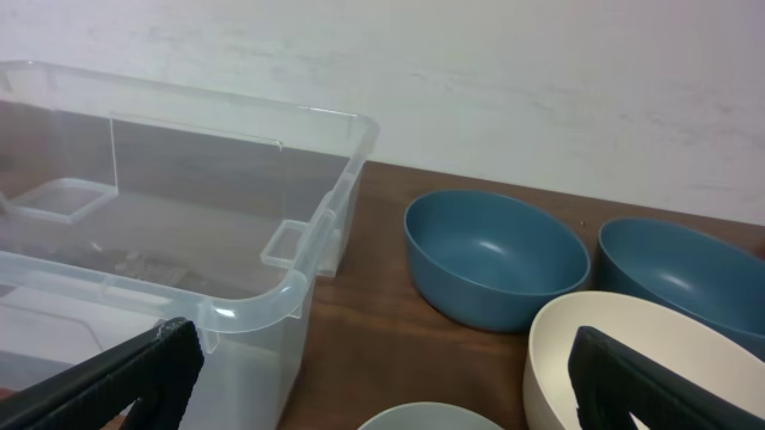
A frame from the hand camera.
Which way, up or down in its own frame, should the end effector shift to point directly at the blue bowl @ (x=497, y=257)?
Down.
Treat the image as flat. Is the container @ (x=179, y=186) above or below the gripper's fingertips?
Above.
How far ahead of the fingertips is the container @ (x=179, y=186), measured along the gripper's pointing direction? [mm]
336 millimeters.
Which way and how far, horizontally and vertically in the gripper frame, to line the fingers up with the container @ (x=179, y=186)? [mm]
227 millimeters to the left; 83 millimeters down.
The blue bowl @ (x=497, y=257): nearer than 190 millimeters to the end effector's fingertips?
No.
